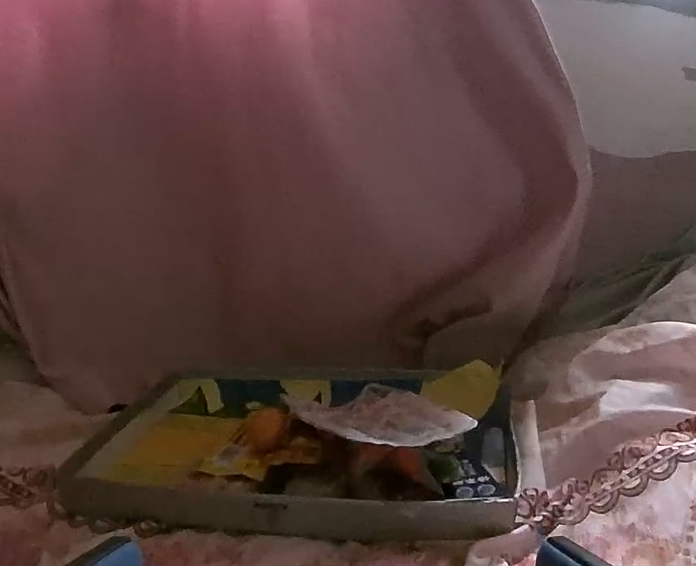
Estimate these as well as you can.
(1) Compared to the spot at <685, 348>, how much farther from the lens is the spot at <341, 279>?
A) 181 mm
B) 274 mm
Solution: B
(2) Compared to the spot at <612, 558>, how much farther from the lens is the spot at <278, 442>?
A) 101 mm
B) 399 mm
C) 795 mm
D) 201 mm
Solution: A
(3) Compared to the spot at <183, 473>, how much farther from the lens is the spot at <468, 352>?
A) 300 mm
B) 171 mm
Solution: A
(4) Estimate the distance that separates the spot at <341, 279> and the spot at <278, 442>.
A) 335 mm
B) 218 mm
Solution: A
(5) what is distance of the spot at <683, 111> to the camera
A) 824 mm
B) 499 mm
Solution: A
